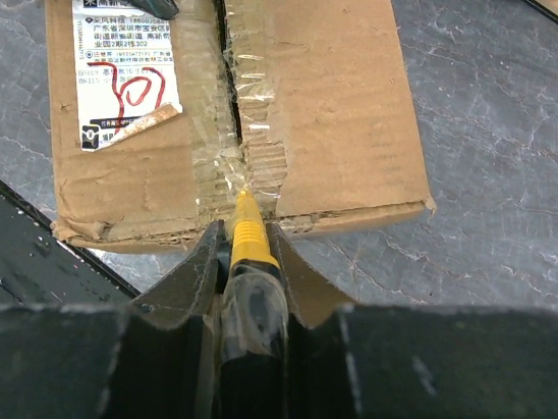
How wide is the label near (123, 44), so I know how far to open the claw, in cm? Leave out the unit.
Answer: 4.9
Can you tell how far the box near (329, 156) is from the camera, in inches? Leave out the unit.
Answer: 7.9
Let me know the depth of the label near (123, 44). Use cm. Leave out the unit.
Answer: 21.0
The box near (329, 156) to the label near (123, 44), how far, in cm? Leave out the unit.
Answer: 12.3
